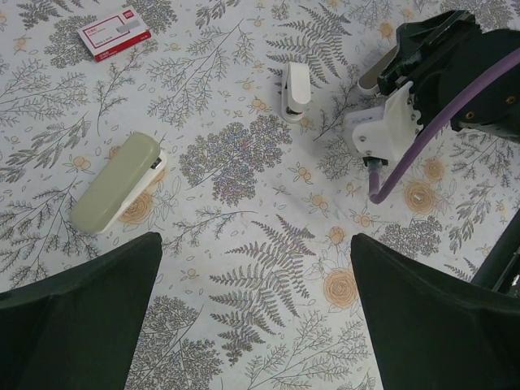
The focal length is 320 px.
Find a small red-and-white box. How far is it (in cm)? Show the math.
Location: (107, 36)
Edge pixels: (87, 46), (142, 19)
Size in pixels = sqrt((142 - 87)^2 + (46 - 19)^2) = 61 px
Physical size: about 6.7 cm
Distance = focal length * physical size / size in pixels = 320 * 6.7 / 61 = 35.1 cm
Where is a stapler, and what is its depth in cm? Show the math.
Location: (296, 75)
Edge pixels: (295, 122), (297, 63)
Size in pixels = sqrt((297 - 295)^2 + (122 - 63)^2) = 59 px
Physical size: about 6.4 cm
Distance = focal length * physical size / size in pixels = 320 * 6.4 / 59 = 34.7 cm
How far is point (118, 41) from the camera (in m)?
0.346
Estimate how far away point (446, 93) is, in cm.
21.5
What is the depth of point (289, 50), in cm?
39.0
